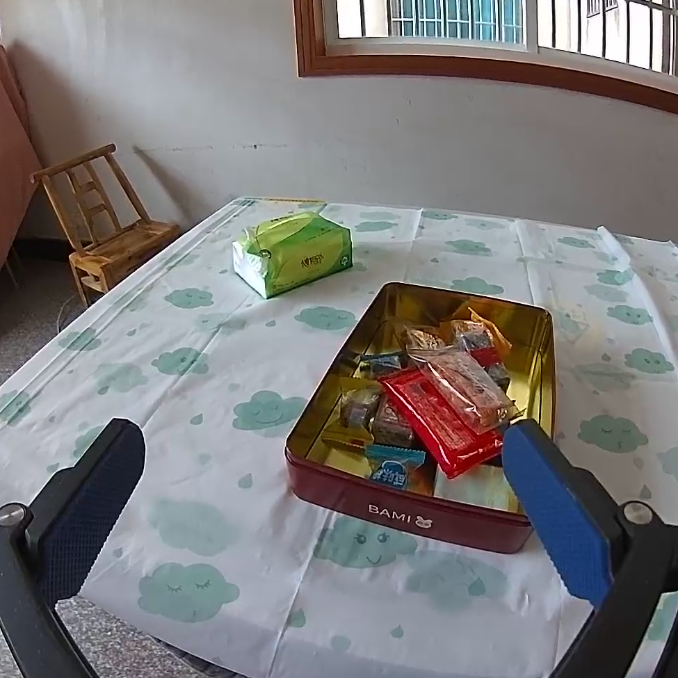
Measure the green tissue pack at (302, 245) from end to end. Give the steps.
Real span ≈ 15.5 cm
Opposite edges: (236, 271), (347, 229)
Apparent span = √((347 − 236)² + (271 − 229)²) = 119 px
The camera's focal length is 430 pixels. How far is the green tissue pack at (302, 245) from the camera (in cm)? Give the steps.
Depth = focal length × real span / apparent span = 430 × 15.5 / 119 = 56.0 cm
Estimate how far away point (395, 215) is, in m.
0.734
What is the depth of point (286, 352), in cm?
43.2
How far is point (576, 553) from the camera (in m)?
0.064
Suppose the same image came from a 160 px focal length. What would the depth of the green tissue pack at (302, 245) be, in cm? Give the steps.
Depth = focal length × real span / apparent span = 160 × 15.5 / 119 = 20.8 cm
